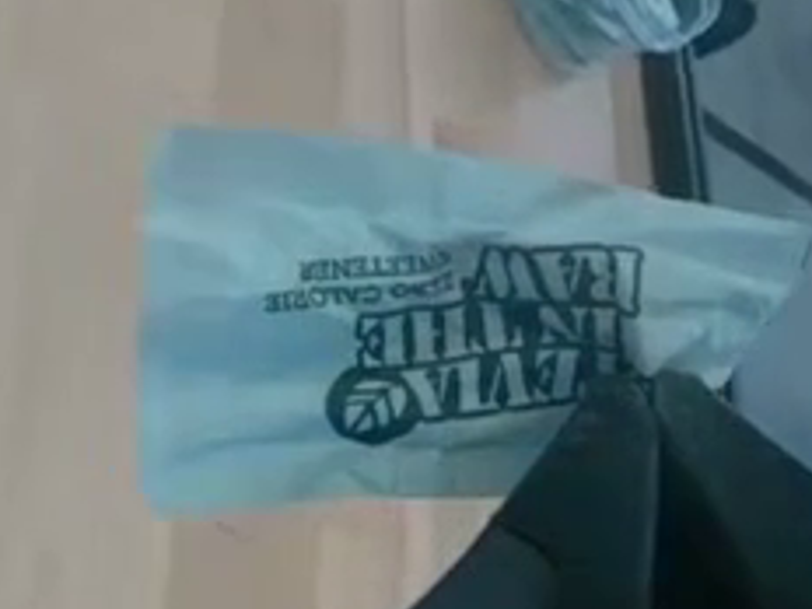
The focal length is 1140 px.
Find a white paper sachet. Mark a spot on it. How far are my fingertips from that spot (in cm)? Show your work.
Where the fingertips would meet: pixel (613, 445), depth ~ 10.9 cm
White paper sachet: pixel (404, 292), depth ~ 11.2 cm
Ahead = object depth - fingertip depth = 11.2 - 10.9 = 0.3 cm
Right of the fingertips ~ -2.0 cm
Down from the fingertips ~ -1.5 cm
Straight-line distance = sqrt(ahead**2 + right**2 + down**2) = sqrt(0.3**2 + (-2.0)**2 + (-1.5)**2) = 2.5 cm
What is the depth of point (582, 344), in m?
0.12
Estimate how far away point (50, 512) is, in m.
0.26
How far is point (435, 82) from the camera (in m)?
0.43
